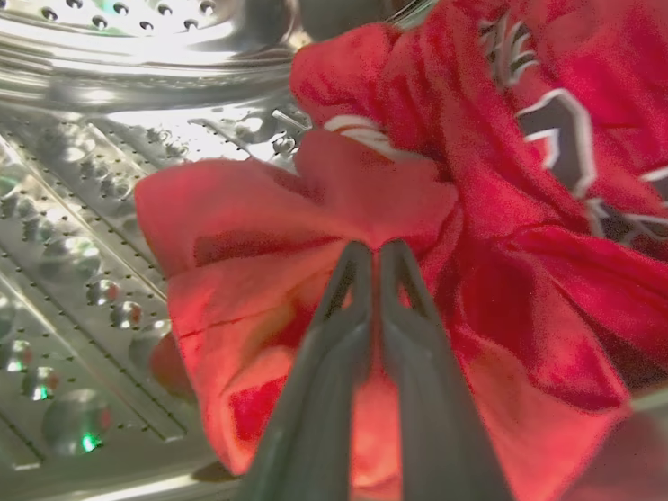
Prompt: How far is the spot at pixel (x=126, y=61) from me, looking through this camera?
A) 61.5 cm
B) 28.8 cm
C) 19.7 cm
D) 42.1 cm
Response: B

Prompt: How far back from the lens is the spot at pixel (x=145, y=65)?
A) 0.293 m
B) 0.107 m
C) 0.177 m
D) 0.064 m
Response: A

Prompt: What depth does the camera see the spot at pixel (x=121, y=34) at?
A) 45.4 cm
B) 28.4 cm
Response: B

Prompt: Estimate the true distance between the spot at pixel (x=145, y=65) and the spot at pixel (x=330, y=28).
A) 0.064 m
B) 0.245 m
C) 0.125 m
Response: C

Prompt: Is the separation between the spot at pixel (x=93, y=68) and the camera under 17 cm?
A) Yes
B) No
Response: B

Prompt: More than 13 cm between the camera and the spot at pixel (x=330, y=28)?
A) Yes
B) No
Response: A

